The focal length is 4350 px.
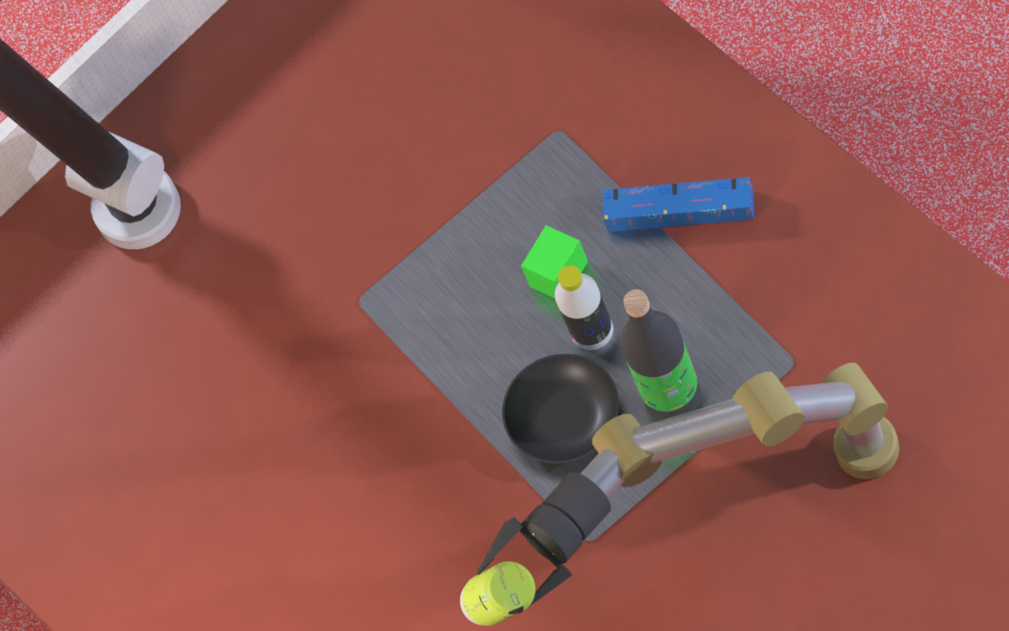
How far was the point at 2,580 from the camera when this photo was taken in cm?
569.0

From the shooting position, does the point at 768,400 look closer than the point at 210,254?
Yes

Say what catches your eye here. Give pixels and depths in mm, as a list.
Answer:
- block (552,259): 5653 mm
- bowl (559,407): 5635 mm

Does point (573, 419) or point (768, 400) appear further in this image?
point (573, 419)

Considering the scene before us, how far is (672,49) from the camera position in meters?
5.83

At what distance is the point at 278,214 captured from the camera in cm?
583.5

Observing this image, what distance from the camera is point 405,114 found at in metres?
5.86

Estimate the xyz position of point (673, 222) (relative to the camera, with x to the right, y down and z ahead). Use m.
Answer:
(0.222, -0.122, 5.702)

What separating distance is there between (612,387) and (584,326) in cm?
8.8

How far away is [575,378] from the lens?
564.2 centimetres

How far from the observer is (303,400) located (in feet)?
18.75

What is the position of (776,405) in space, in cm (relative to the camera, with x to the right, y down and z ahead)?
(32.7, 10.8, 524.1)

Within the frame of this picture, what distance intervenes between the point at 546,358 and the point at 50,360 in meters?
0.68

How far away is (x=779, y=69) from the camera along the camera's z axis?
21.872 ft

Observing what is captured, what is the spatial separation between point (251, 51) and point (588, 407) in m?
0.73

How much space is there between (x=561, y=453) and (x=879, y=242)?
1.632 ft

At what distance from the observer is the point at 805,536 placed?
5.50 metres
